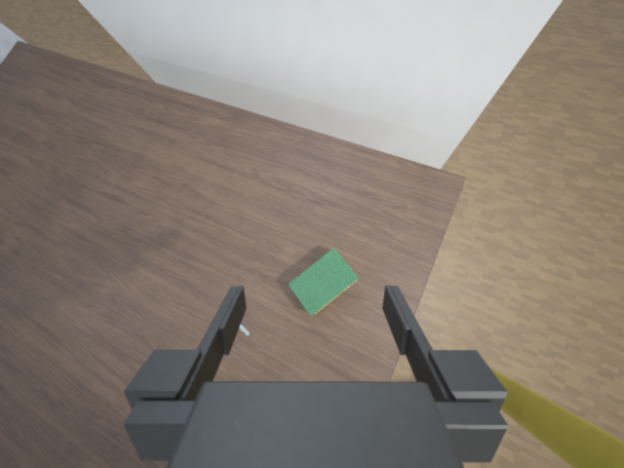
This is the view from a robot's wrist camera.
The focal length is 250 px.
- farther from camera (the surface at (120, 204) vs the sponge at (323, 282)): the surface at (120, 204)
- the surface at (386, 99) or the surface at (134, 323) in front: the surface at (134, 323)
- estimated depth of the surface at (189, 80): 101 cm
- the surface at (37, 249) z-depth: 55 cm
